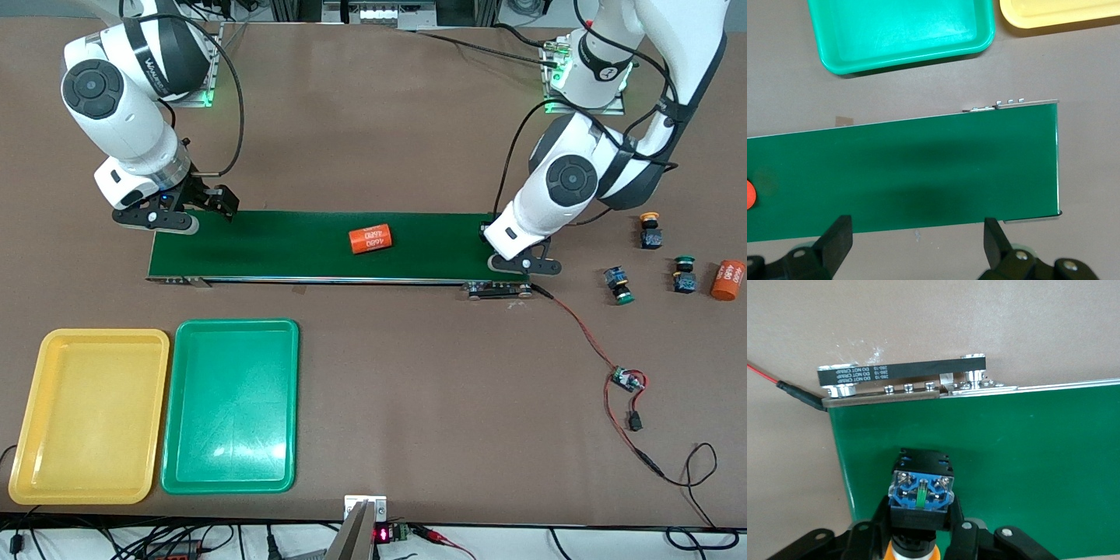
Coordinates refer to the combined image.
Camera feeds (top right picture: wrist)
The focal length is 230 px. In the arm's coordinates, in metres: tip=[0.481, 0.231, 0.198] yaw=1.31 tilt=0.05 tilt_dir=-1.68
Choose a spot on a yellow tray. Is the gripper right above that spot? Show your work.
Yellow tray: at (1061, 11)
Going straight down, the gripper lands at: (930, 174)
Offset right in the picture ≈ 0.186 m
Offset up in the picture ≈ 0.218 m
Picture right, in the arm's axes = (cos(yaw), sin(yaw)) = (cos(1.31), sin(1.31)) = (0.258, 0.966)
Picture up, in the arm's axes = (-sin(yaw), cos(yaw)) = (-0.966, 0.258)
Move = offset right × picture right + offset up × picture up = 0.186 × (0.258, 0.966) + 0.218 × (-0.966, 0.258) = (-0.163, 0.236) m
New position = tip + move = (0.481, 0.231) + (-0.163, 0.236) = (0.318, 0.467) m
Length of the move = √((-0.163)² + 0.236²) = 0.287 m
Lined up (within 0.02 m)? 0.287 ≥ 0.02, so no
